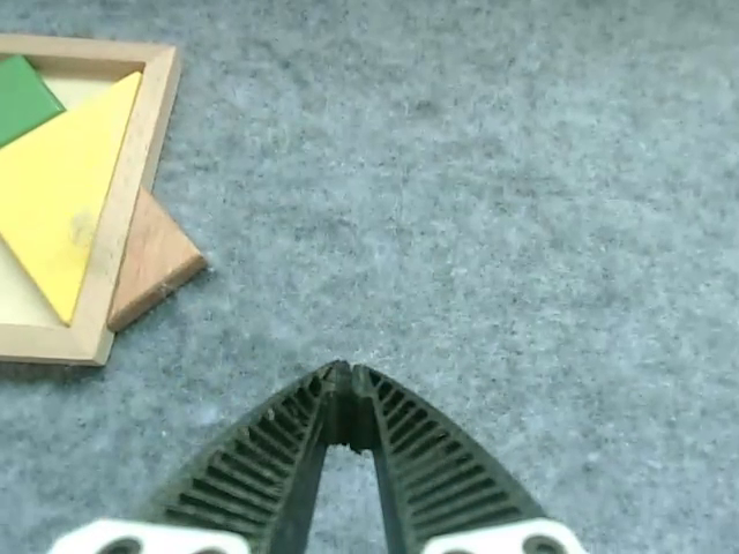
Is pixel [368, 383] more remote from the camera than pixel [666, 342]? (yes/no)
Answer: no
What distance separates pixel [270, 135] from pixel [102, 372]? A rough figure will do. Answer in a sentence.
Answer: The vector from pixel [270, 135] to pixel [102, 372] has a length of 10 cm.
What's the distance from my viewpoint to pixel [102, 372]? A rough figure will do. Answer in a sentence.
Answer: The distance between the lens and pixel [102, 372] is 16 cm.
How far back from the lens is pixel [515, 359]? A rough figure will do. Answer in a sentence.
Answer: Pixel [515, 359] sits 17 cm from the camera.
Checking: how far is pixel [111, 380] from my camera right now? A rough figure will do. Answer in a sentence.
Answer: Relative to the camera, pixel [111, 380] sits at a depth of 16 cm.
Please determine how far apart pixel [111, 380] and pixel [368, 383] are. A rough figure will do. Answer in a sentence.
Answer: The direct distance between pixel [111, 380] and pixel [368, 383] works out to 9 cm.
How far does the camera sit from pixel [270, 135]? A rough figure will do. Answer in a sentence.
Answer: The camera depth at pixel [270, 135] is 19 cm.
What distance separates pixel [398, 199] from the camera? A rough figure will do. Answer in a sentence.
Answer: The image puts pixel [398, 199] at a depth of 19 cm.
